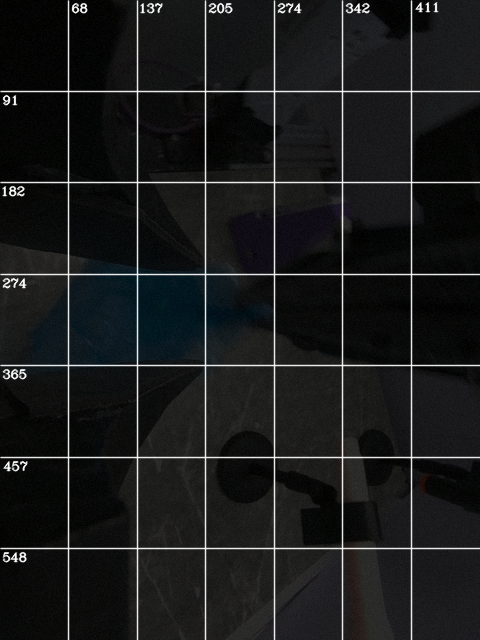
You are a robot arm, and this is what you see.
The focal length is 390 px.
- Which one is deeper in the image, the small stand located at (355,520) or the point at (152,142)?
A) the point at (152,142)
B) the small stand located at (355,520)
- A) the point at (152,142)
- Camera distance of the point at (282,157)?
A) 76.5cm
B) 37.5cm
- A) 76.5cm
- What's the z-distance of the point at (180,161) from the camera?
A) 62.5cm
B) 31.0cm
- A) 62.5cm
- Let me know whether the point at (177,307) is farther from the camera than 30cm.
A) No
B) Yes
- A) No
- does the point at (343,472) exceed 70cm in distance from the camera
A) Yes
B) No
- B) No
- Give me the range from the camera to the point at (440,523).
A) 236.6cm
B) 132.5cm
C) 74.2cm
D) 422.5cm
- C) 74.2cm
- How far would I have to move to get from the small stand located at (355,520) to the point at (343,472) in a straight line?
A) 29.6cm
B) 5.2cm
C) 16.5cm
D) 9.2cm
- B) 5.2cm
